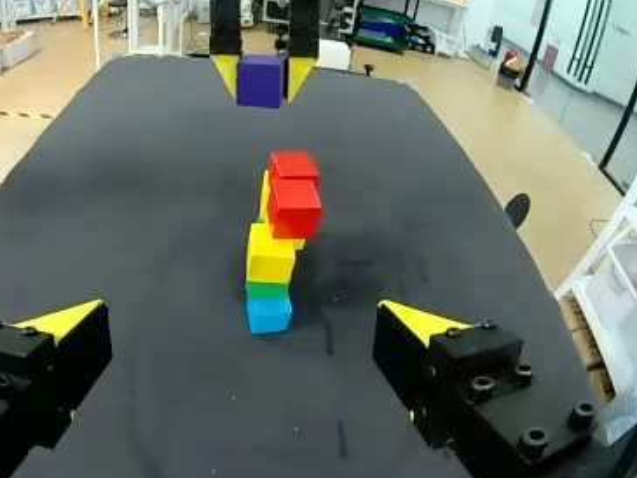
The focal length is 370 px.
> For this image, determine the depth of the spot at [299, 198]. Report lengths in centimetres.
24.4 centimetres
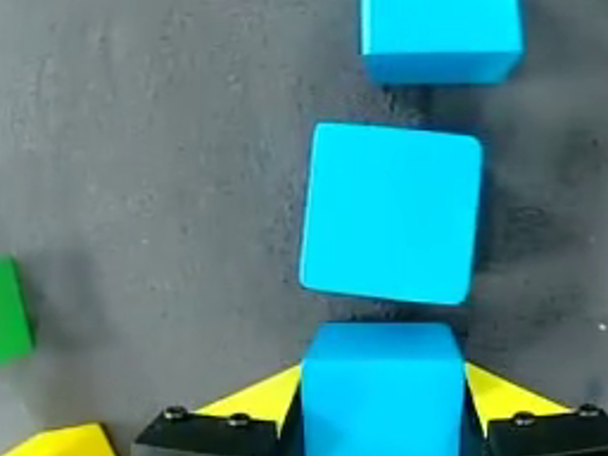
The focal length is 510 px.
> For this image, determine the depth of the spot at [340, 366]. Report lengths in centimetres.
8.6 centimetres
